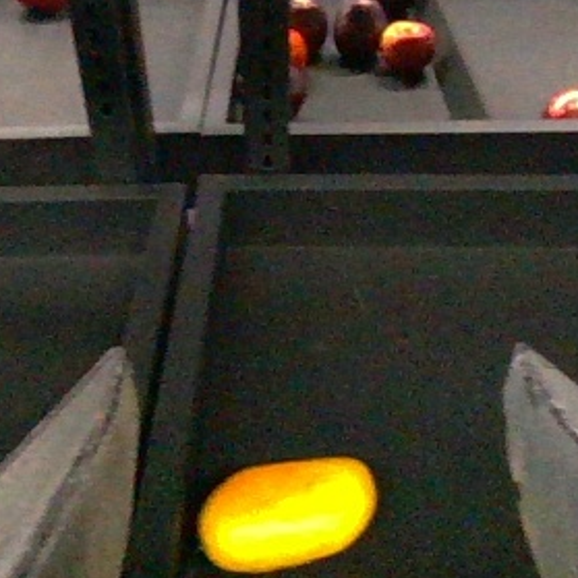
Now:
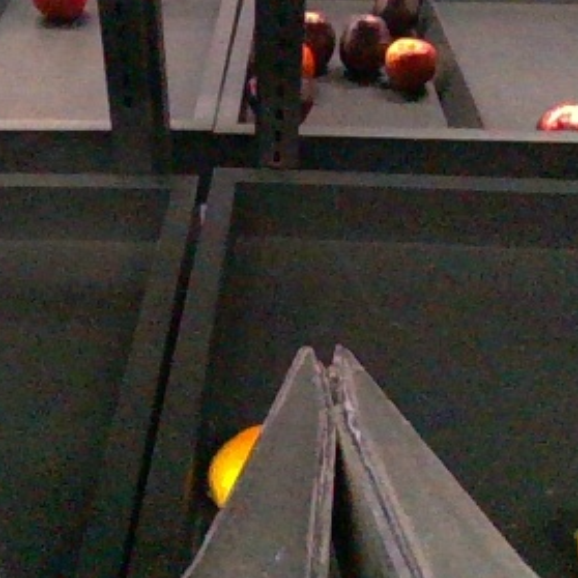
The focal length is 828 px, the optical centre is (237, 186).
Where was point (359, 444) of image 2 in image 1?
on the gripper
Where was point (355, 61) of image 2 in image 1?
[350, 47]
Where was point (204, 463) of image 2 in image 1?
[193, 506]
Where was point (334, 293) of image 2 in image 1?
[331, 305]
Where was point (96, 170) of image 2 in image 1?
[78, 180]
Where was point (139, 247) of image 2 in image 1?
[125, 261]
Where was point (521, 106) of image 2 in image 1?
[525, 90]
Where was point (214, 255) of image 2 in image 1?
[202, 272]
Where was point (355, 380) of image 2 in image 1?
on the gripper
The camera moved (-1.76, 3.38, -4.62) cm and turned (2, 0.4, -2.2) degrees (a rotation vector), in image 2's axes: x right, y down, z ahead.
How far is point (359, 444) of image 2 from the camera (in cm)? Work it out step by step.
Same point in image 1: it moves with the camera, so can't triangulate
Depth ≈ 8.0 cm
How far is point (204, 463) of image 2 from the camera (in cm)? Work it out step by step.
Same point in image 1: (193, 506)
Lens distortion: small
Without the rotation = (193, 506) rotated by (-2, -0.4, 2.2) degrees = (174, 538)
Parallax in y = 538 - 463 = 75 px
Pixels from centre = 538 - 186 = 352 px
Depth = (focal length * move down - pixels from centre * move ahead) / parallax = (828 * 3.38 - 352 * (-4.62)) / 75 = (2798.64 - (-1626.24)) / 75 = 4424.88 / 75 = 59.0 cm
